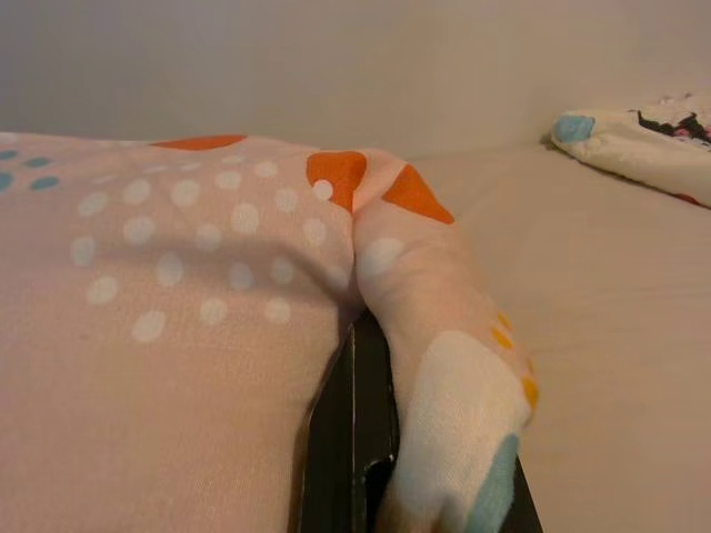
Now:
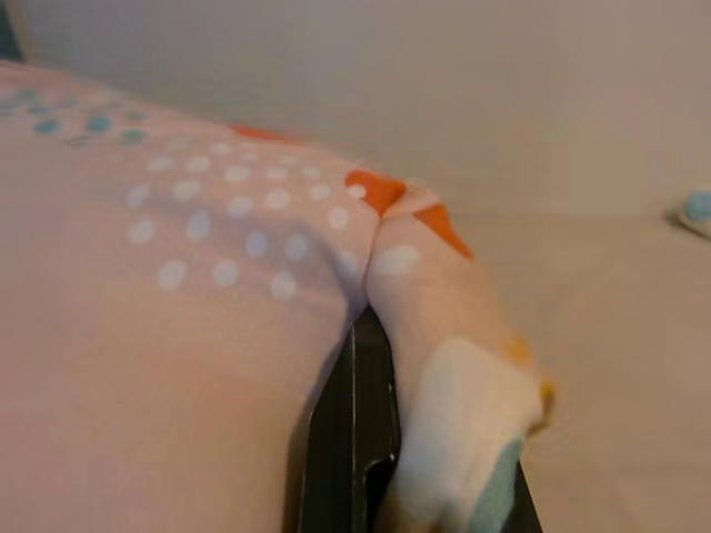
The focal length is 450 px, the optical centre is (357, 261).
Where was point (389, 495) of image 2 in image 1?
on the gripper
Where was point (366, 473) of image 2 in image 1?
on the gripper
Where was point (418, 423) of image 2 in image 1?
moved
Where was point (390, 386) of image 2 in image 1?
on the gripper
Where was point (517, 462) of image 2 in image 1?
on the gripper
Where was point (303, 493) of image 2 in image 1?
on the gripper
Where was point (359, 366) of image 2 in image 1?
on the gripper
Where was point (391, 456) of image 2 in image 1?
on the gripper
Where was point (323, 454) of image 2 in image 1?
on the gripper
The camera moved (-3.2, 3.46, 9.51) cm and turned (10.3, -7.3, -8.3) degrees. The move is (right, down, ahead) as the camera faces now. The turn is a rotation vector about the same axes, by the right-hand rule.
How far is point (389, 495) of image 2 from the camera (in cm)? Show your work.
In image 1: it moves with the camera, so can't triangulate
Estimated depth ≈ 6.1 cm
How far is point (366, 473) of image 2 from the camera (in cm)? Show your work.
In image 1: it moves with the camera, so can't triangulate
Estimated depth ≈ 6.0 cm
